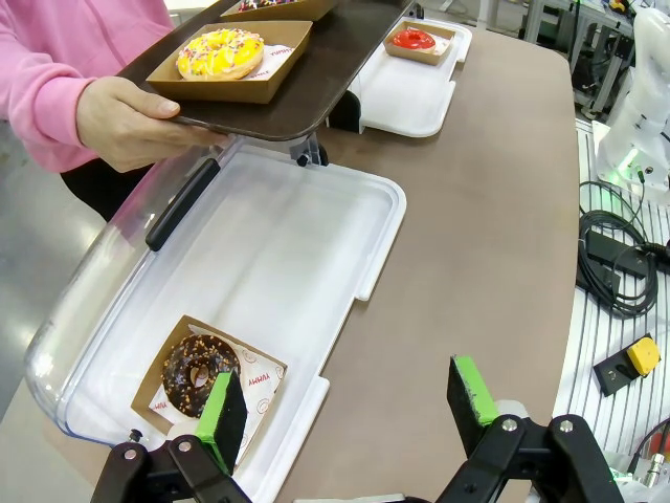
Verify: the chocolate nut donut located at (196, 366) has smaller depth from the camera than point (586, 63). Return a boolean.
true
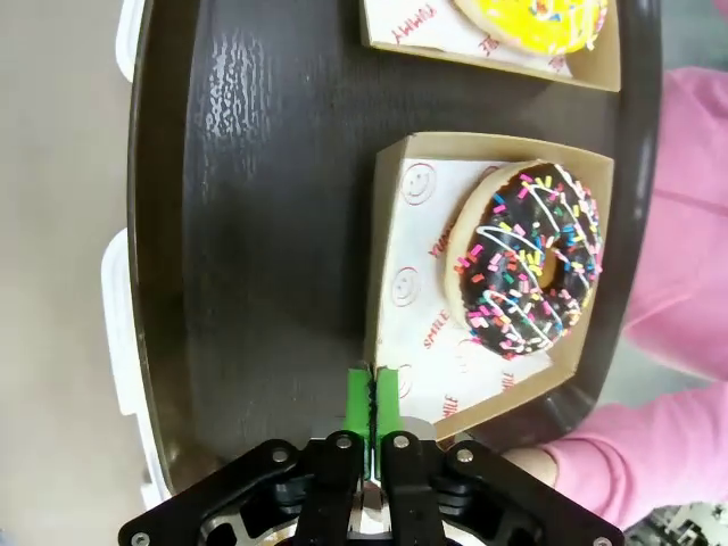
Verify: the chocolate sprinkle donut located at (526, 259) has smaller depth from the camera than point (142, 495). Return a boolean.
true
